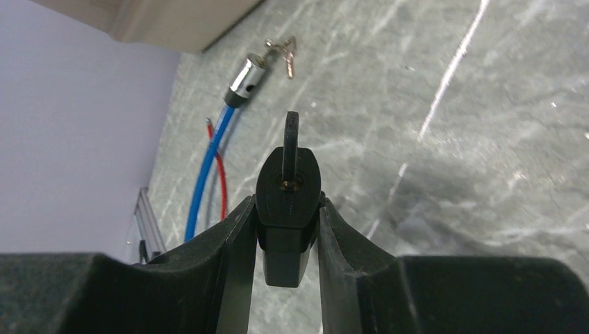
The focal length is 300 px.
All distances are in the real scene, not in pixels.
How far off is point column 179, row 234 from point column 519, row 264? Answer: Around 48.2 centimetres.
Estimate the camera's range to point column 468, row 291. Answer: Around 3.1 centimetres.
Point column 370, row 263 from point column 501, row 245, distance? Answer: Around 10.4 centimetres.
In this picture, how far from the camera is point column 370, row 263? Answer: Around 7.1 centimetres.
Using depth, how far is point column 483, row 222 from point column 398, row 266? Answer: Around 13.2 centimetres.
